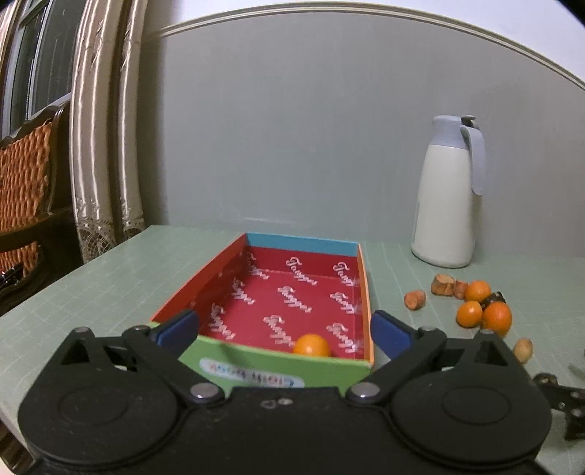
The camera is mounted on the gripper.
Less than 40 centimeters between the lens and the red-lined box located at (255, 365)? Yes
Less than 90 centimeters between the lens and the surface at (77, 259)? Yes
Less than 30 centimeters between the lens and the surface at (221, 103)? No
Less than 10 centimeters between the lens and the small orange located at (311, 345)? No
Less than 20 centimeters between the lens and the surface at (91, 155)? No
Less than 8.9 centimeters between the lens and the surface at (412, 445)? Yes
